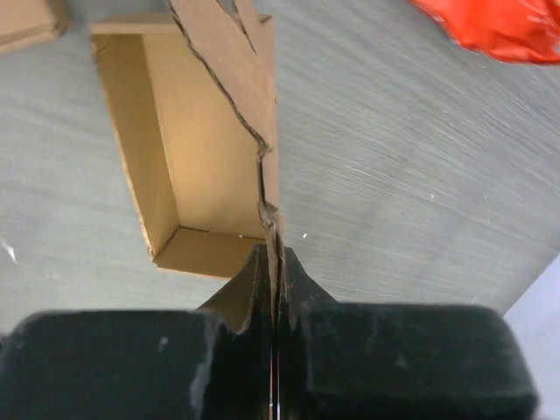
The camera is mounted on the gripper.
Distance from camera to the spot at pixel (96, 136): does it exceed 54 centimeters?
No.
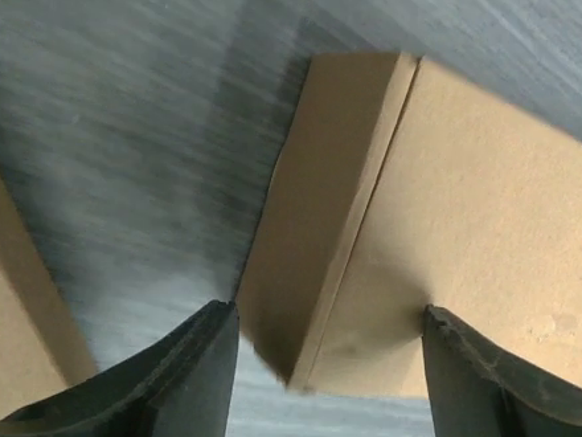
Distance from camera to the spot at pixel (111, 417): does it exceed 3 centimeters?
Yes.
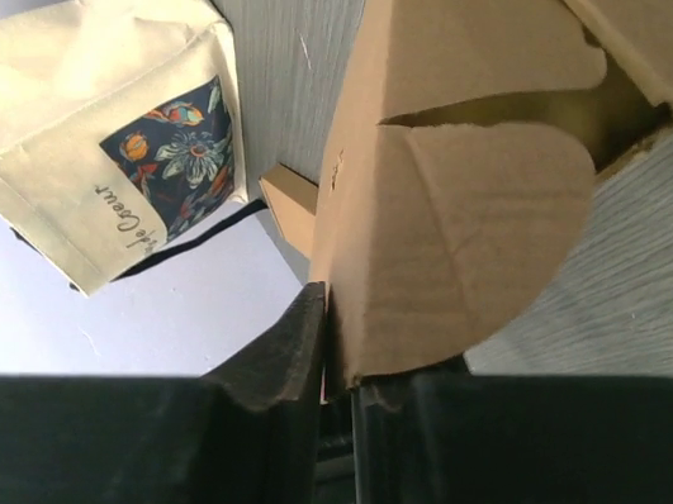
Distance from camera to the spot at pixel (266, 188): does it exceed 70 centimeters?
No.
